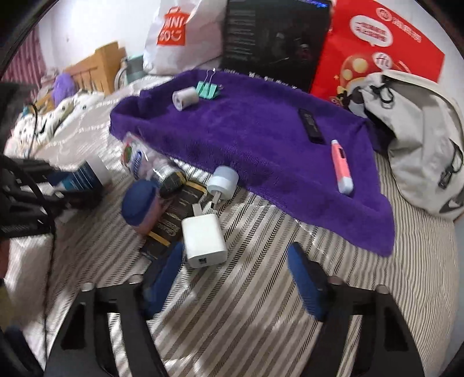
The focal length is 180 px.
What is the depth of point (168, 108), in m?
0.242
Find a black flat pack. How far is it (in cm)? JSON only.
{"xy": [174, 215], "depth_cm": 13.5}
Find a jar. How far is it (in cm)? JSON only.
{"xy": [142, 206], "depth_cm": 11.1}
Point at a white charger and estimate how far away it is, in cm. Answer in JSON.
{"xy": [204, 241], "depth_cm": 10.9}
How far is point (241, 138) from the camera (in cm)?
20.3
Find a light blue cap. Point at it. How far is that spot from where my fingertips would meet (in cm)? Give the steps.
Where the fingertips would meet: pixel (237, 247), depth: about 12.9 cm
Light blue cap: pixel (223, 181), depth: about 14.3 cm
Forward = object depth - fingertip depth = 14.3 - 12.9 = 1.4 cm
Right of the fingertips: about -1.1 cm
Down from the fingertips: about -5.0 cm
Straight-line distance = sqrt(forward^2 + right^2 + down^2) = sqrt(1.4^2 + (-1.1)^2 + (-5.0)^2) = 5.3 cm
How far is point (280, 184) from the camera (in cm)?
13.8
